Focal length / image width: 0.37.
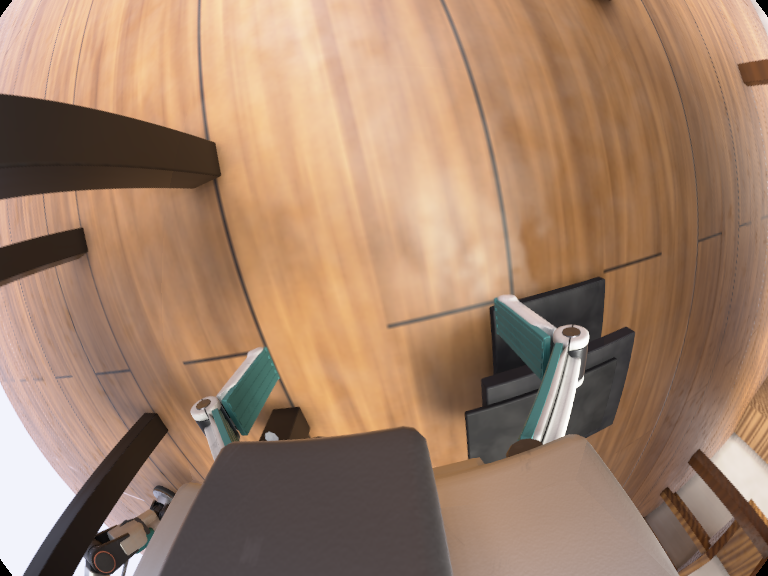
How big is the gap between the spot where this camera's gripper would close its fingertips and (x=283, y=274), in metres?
0.152

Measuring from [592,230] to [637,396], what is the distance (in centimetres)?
36.5

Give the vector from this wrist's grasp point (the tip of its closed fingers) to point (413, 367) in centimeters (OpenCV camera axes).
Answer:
(3.5, 5.6, 13.8)

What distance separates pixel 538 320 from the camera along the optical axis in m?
0.121

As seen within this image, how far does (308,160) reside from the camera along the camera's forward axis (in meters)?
0.244

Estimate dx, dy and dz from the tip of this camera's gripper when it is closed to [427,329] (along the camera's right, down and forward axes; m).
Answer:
(0.048, 0.011, 0.125)

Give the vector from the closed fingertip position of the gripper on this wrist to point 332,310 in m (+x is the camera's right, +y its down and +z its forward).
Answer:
(-0.051, -0.010, 0.117)

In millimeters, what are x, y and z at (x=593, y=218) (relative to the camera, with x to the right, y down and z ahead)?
(246, -82, 262)

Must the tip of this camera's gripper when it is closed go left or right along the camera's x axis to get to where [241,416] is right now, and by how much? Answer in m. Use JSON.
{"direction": "left", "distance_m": 0.070}

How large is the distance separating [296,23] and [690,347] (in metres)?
0.852

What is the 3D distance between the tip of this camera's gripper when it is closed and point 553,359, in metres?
0.102

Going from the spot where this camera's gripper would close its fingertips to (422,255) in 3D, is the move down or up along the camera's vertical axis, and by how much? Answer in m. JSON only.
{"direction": "up", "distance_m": 0.064}

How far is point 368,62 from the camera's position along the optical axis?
0.216 meters

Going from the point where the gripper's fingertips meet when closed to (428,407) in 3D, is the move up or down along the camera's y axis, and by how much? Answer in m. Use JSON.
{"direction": "down", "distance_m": 0.115}

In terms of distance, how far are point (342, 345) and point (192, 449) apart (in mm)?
365

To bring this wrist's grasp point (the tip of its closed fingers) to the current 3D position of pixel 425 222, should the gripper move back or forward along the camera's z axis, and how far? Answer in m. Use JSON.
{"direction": "forward", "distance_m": 0.094}

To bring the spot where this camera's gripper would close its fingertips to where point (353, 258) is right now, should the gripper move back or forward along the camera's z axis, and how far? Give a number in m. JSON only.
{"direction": "forward", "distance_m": 0.102}

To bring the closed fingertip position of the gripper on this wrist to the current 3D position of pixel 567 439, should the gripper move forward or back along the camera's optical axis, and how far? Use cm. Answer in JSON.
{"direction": "back", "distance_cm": 12.8}

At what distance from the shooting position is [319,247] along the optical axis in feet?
0.878

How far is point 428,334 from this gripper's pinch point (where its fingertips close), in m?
0.137
